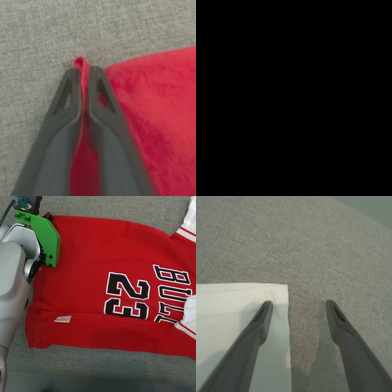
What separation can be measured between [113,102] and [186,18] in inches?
1.72

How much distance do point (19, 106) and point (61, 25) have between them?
0.034 m

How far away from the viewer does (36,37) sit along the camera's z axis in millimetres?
96

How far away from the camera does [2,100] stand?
93mm

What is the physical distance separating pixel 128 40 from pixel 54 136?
4.5 centimetres

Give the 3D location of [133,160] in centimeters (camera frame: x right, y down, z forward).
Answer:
(0.9, 1.6, 7.0)

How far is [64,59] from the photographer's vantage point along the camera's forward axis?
9.5 centimetres

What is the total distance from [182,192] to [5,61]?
7.6 centimetres

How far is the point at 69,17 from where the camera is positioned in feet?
0.316

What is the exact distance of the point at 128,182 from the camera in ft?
0.217

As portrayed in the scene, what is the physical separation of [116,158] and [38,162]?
0.020m

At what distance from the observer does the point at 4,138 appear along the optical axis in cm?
9.2

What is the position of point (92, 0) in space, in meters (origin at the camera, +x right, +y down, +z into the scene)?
(-0.002, -0.038, 0.097)

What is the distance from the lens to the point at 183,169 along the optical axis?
0.091 m

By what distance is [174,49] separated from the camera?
95 millimetres

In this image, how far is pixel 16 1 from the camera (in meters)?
0.097

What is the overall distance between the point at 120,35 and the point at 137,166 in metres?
0.048

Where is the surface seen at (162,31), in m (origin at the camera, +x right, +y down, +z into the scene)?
(0.024, -0.025, 0.096)
